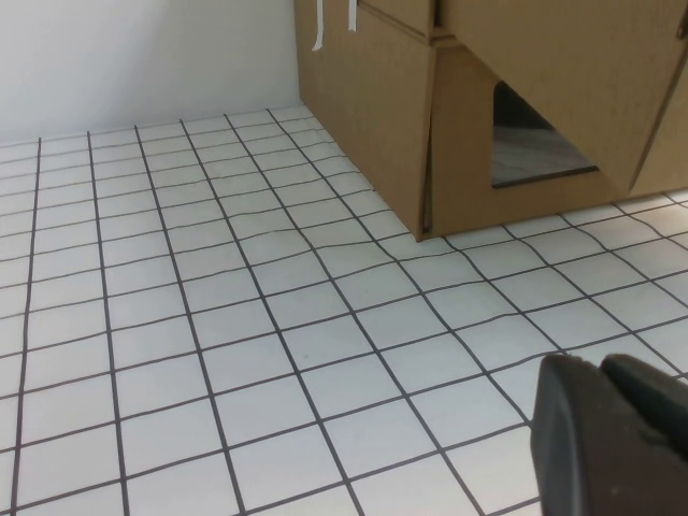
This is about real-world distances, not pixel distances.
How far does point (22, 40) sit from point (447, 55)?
44.3 cm

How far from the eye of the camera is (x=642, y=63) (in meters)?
0.262

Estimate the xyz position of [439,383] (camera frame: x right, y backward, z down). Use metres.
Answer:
(0.057, -0.363, 0.065)

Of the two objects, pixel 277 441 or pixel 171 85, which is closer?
pixel 277 441

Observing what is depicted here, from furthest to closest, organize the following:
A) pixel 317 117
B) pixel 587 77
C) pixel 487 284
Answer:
pixel 317 117 → pixel 487 284 → pixel 587 77

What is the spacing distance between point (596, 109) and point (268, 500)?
0.759 ft

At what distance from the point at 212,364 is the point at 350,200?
0.225m

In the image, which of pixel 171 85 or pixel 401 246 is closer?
pixel 401 246

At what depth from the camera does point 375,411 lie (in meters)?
0.346

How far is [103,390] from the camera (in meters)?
0.364

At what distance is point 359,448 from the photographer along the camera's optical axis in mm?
324

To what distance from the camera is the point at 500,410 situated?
13.62 inches

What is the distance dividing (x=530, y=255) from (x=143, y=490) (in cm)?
30.7

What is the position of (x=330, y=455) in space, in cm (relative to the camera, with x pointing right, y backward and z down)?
(-0.3, -32.1, 9.3)

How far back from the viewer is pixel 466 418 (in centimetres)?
34.1

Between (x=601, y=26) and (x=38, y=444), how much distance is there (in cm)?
33.0

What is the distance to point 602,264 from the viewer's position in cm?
46.3

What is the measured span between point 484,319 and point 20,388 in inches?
10.80

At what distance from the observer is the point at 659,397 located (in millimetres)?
98

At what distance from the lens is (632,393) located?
3.92 inches

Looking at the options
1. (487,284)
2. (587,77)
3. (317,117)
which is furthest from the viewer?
(317,117)

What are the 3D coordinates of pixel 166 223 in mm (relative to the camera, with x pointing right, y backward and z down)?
(-137, -525, -35)
